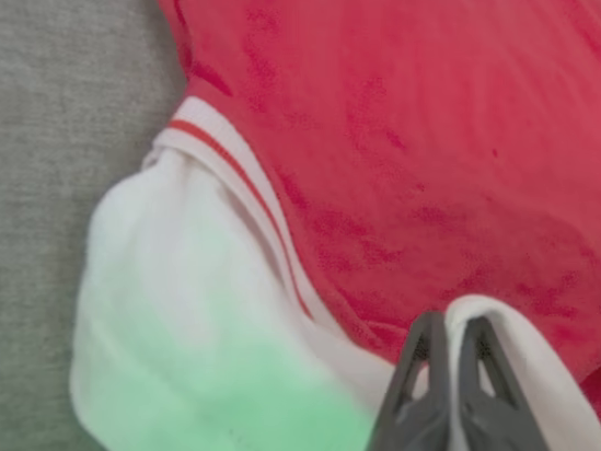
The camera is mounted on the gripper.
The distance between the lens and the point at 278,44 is 173 millimetres.
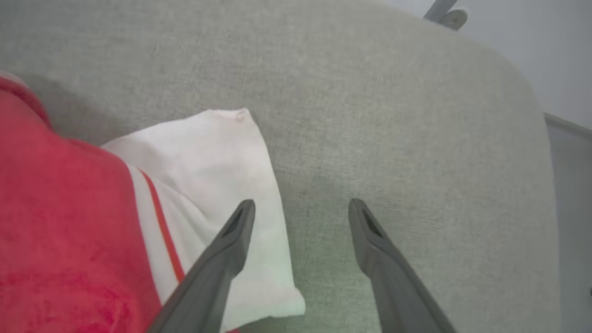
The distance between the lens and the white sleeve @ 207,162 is 147 millimetres.
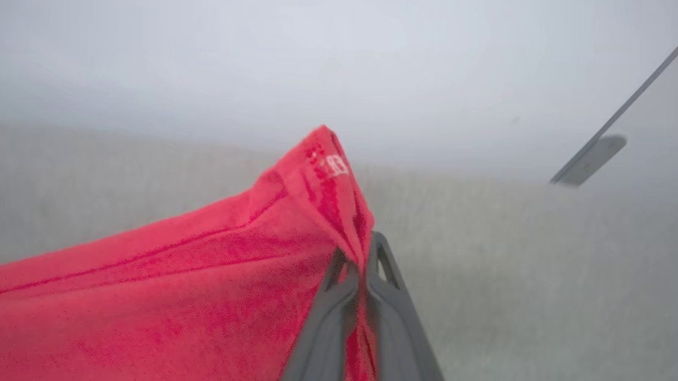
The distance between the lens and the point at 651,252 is 251 millimetres.
